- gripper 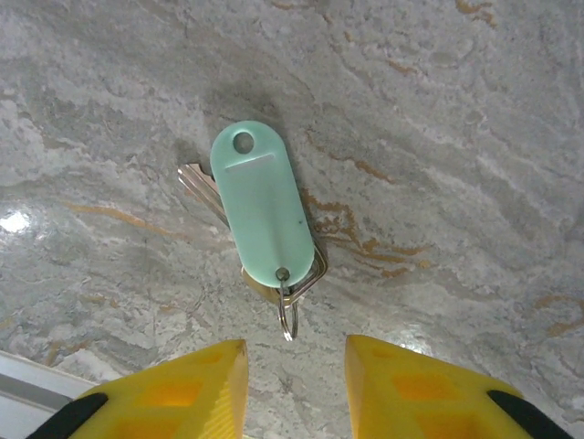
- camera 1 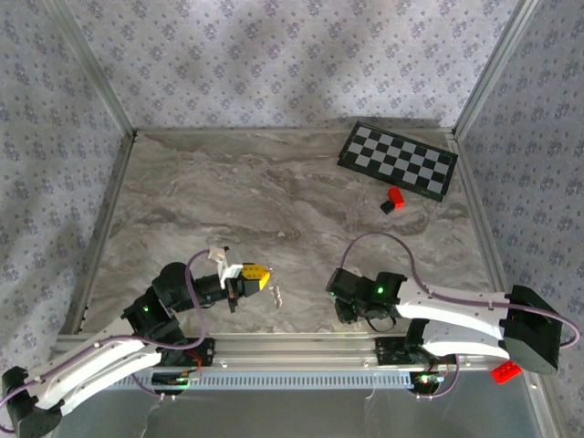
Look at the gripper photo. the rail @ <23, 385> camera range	13.5 centimeters
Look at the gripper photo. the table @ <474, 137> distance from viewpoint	9.5 centimeters
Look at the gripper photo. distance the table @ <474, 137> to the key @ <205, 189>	7.8 centimeters
